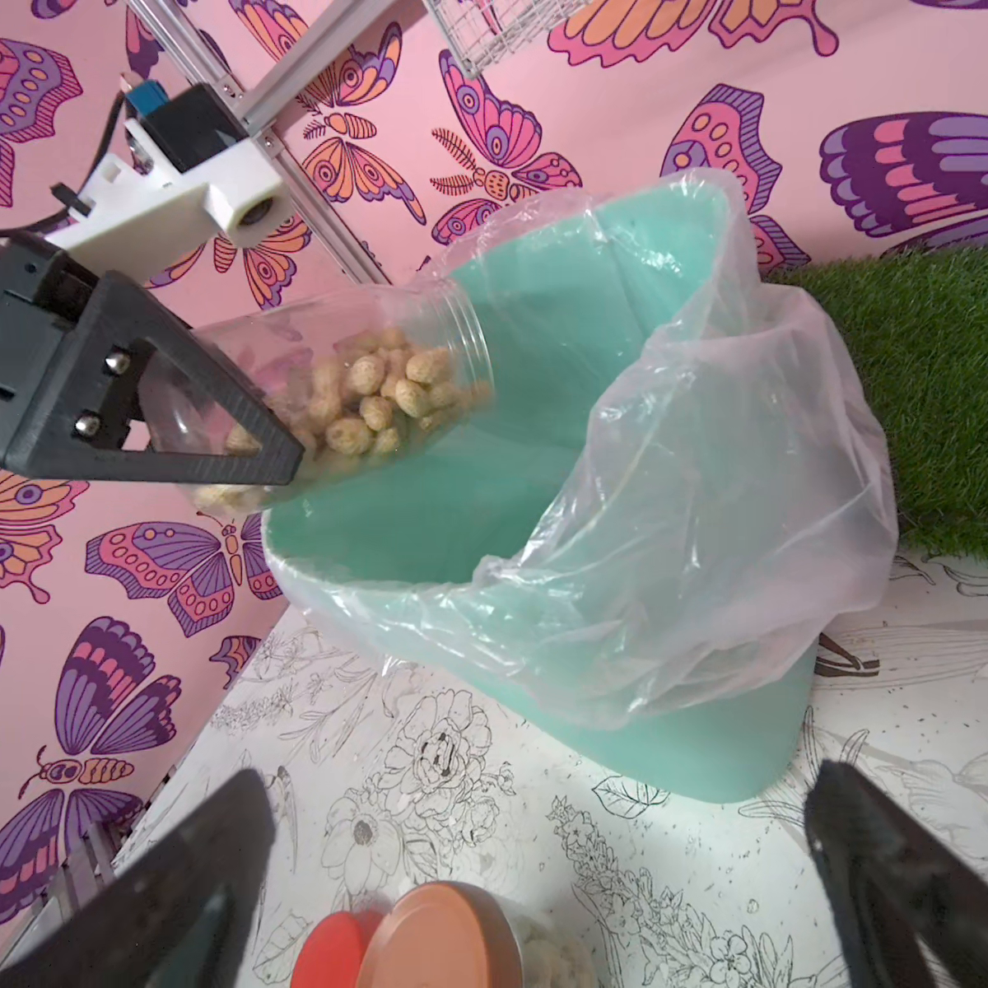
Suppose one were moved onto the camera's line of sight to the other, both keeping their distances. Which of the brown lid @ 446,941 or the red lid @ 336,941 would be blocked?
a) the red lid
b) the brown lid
a)

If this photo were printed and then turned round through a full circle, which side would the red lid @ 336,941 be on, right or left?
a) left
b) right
a)

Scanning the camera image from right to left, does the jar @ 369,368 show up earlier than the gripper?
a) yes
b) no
b)

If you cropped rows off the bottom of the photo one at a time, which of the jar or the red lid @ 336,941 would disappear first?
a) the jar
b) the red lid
b)

